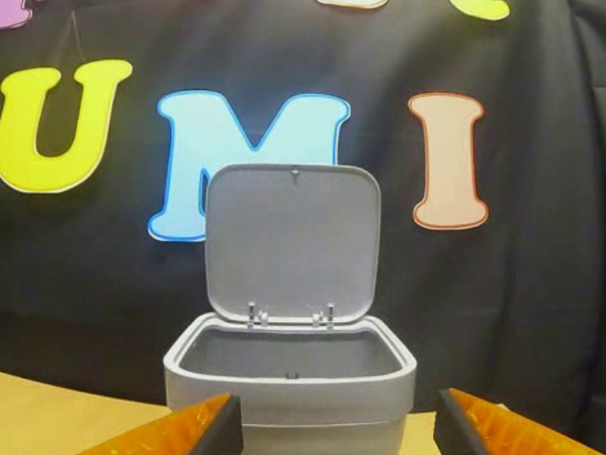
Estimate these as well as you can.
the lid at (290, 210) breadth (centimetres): 19.2
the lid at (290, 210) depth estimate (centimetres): 44.0
